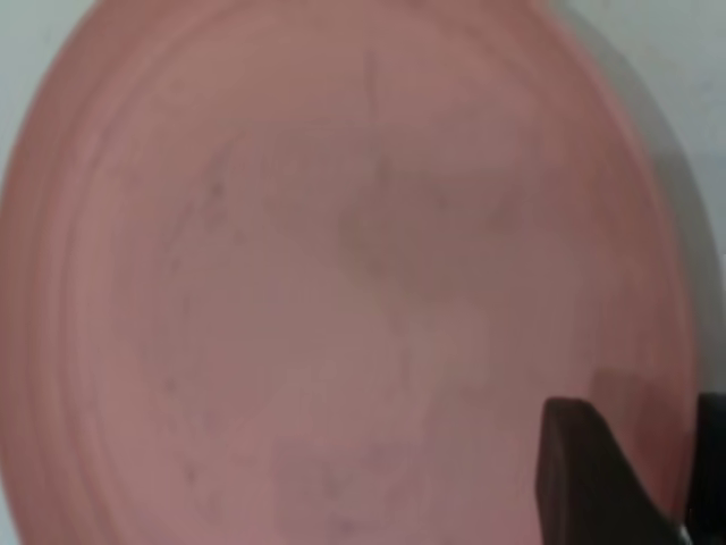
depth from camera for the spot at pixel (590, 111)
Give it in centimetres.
About 14.4 cm from the camera.
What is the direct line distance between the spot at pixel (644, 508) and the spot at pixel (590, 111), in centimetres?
The distance is about 8.5 cm.
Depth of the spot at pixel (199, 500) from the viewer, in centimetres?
Somewhere near 19.8 cm.
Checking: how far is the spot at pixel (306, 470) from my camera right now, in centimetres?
Its depth is about 17.9 cm.
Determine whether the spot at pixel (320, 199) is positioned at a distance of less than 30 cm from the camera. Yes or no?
Yes
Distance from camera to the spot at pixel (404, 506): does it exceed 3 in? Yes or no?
Yes
